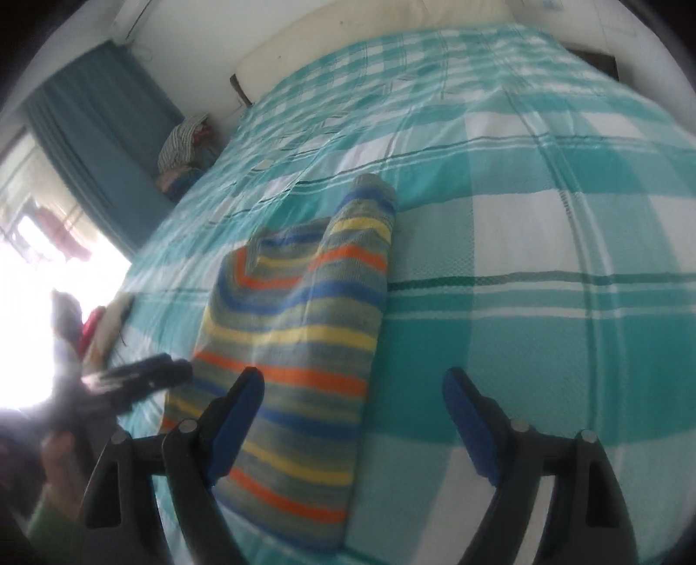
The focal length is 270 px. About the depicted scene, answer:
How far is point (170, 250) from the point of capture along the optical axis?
537 mm

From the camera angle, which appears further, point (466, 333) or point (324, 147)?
point (324, 147)

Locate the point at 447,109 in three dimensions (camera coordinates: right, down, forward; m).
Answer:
(0.135, -0.261, 0.283)

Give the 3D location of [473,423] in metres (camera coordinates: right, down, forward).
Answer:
(0.041, 0.042, 0.075)

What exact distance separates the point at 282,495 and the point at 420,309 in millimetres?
128

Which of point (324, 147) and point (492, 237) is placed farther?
point (324, 147)

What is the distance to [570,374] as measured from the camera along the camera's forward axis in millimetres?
86

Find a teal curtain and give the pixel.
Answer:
[95, 144]

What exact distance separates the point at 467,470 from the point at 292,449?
0.09 m

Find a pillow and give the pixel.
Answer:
(348,39)

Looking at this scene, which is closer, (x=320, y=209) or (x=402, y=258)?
(x=402, y=258)

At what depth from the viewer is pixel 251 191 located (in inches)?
17.77

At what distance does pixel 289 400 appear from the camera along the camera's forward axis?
0.444 ft

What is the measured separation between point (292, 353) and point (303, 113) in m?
1.02

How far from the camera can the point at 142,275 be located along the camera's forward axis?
0.60m

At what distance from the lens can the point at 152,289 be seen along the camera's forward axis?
1.505ft

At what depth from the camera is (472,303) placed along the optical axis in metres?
0.13

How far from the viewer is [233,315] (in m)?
0.22

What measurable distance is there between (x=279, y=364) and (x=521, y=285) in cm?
14.6
